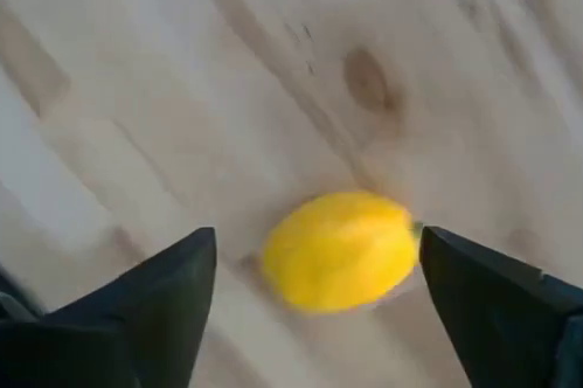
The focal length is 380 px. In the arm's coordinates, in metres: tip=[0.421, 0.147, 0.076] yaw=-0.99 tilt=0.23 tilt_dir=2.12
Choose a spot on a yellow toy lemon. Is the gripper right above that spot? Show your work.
Yellow toy lemon: pixel (341, 249)
Where the gripper would land: (349, 162)
Error right in the image ≈ 0.002 m
Error up in the image ≈ -0.023 m
Image right, in the arm's axes = (cos(yaw), sin(yaw)) = (cos(-0.99), sin(-0.99)) = (0.549, -0.836)
Image up, in the arm's axes = (-sin(yaw), cos(yaw)) = (0.836, 0.549)
Move = error right × image right + error up × image up = 0.002 × (0.549, -0.836) + (-0.023) × (0.836, 0.549) = (-0.018, -0.014) m
Goal = tip + move = (0.421, 0.147) + (-0.018, -0.014) = (0.403, 0.133) m
Distance to move = √((-0.018)² + (-0.014)²) = 0.023 m
Lined up (within 0.02 m)? 0.023 ≥ 0.02, so no
